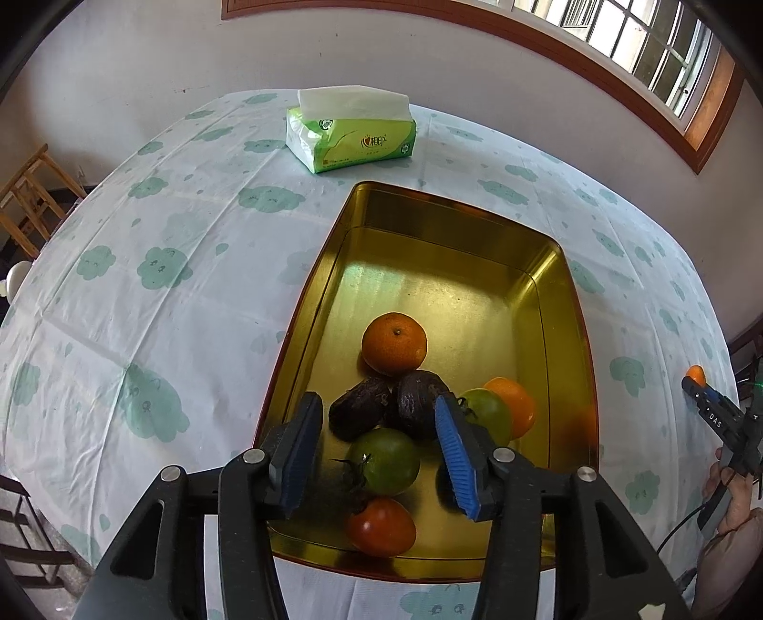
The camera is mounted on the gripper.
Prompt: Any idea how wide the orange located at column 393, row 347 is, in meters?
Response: ~0.037 m

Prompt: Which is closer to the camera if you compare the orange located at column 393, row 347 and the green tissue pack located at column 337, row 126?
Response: the orange

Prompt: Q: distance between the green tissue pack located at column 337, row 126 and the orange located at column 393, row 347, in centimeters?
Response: ~23.9 cm

